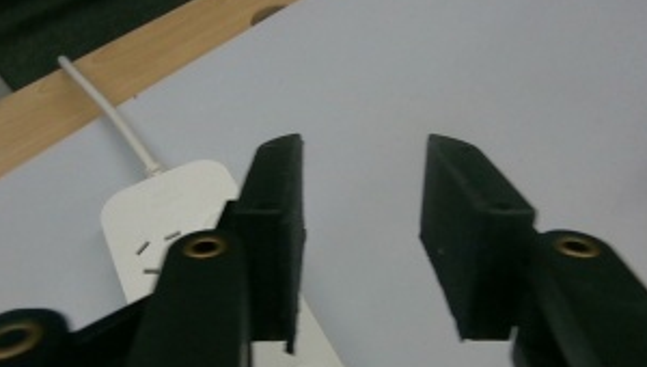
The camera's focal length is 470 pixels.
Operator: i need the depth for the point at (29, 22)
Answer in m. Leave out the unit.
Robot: 1.636
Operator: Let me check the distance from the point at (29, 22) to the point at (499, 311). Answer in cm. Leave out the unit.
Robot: 196.2
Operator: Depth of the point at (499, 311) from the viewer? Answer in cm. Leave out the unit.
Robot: 7.8
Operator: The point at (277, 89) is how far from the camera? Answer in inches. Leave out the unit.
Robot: 13.2
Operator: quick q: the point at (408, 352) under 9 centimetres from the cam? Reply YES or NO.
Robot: NO
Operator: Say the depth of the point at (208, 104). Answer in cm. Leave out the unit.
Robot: 32.6
